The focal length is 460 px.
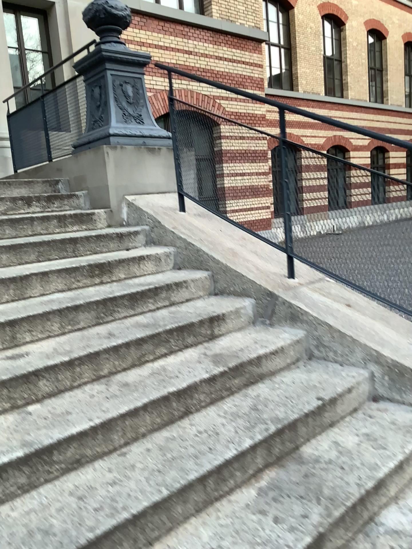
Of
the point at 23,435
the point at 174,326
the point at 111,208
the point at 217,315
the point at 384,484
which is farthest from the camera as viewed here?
the point at 111,208

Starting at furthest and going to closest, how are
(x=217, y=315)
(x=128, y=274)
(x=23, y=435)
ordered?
1. (x=128, y=274)
2. (x=217, y=315)
3. (x=23, y=435)

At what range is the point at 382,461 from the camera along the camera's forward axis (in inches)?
66.3

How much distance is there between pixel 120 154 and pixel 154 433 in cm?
230

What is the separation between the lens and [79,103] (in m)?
4.41

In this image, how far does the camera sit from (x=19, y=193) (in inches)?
135

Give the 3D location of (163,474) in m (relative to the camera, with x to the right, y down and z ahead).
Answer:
(-0.14, 0.67, 1.49)

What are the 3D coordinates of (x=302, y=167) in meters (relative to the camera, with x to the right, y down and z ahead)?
(0.54, -0.56, 2.54)

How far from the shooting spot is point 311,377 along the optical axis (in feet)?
6.95

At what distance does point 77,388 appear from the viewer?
1.86m

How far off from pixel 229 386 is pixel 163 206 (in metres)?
1.71

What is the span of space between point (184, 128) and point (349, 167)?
1307 millimetres

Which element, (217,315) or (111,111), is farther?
(111,111)

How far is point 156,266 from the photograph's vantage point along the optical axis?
9.30 feet

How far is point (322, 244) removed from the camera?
255cm

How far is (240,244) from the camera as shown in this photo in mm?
2994

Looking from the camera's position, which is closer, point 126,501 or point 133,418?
point 126,501

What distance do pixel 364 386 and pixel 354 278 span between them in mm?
632

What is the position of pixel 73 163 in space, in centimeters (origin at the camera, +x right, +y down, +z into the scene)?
(-107, -86, 369)

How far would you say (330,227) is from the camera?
250cm

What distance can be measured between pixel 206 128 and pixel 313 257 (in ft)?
3.85

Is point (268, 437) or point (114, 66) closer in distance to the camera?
point (268, 437)

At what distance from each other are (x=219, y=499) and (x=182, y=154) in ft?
7.78
